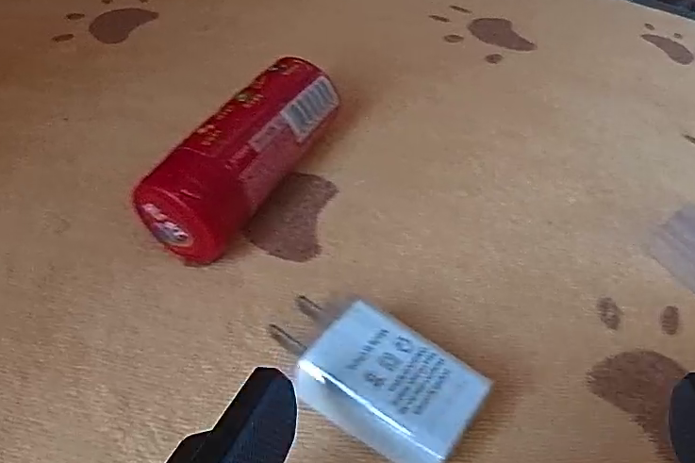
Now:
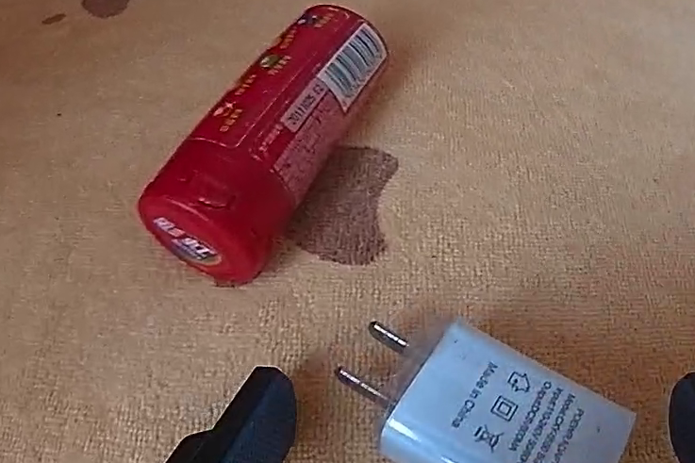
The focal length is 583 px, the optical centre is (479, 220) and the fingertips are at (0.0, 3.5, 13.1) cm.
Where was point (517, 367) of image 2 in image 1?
[403, 335]
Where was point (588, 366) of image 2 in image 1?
[465, 350]
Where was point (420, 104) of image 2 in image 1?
[360, 145]
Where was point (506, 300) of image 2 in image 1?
[407, 298]
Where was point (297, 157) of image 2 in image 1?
[258, 172]
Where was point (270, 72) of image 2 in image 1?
[244, 105]
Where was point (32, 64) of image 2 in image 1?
[41, 74]
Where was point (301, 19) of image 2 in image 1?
[272, 67]
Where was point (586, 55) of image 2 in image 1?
[506, 117]
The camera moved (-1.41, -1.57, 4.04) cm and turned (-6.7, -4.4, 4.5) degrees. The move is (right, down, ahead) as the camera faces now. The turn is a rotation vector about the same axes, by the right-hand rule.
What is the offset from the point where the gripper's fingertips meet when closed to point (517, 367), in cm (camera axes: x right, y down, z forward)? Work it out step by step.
Match in image 1: (403, 335)
Lens distortion: small
Corrected for the turn = (403, 335) rotated by (6.7, 4.4, -4.5) degrees = (455, 269)
Parallax in y = 269 - 367 = -98 px
Pixels from centre = 269 - 220 = 49 px
Depth = (focal length · move down - pixels from centre · move ahead) / parallax = (583 · (-1.57) - 49 · 4.04) / (-98) = (-915.31 - 197.96) / (-98) = -1113.27 / (-98) = 11.4 cm
Right of the camera = (x - centre x) · depth / focal length = (517 - 479) · 11.4 / 583 = 0.7 cm
Down from the camera = (y - centre y) · depth / focal length = (367 - 220) · 11.4 / 583 = 2.9 cm
From the fingertips = (right, down, depth) - fingertips = (0.7, 2.9, 11.4) - (0.0, 3.5, 13.1) = (0.7, -0.6, -1.7) cm
Between the fingers? yes
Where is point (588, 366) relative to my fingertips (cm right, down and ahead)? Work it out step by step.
Match in image 1: (465, 350)
Lens distortion: small
Corrected for the turn = (465, 350) rotated by (6.7, 4.4, -4.5) degrees = (517, 279)
Parallax in y = 279 - 366 = -87 px
Pixels from centre = 279 - 220 = 59 px
Depth = (focal length · move down - pixels from centre · move ahead) / parallax = (583 · (-1.57) - 59 · 4.04) / (-87) = (-915.31 - 238.36) / (-87) = -1153.67 / (-87) = 13.3 cm
Right of the camera ≈ 2.6 cm
Down from the camera ≈ 3.4 cm
From the fingertips = (right, down, depth) - fingertips = (2.6, 3.4, 13.3) - (0.0, 3.5, 13.1) = (2.6, -0.1, 0.2) cm
Between the fingers? maybe
